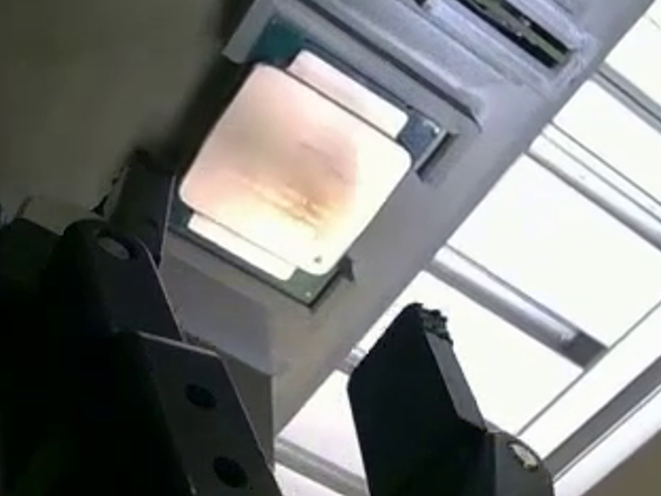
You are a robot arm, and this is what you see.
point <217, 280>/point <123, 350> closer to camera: Point <123, 350>.
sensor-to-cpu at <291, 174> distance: 18.8 cm.
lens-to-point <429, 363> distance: 14.1 cm.
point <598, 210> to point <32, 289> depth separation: 12.1 cm.
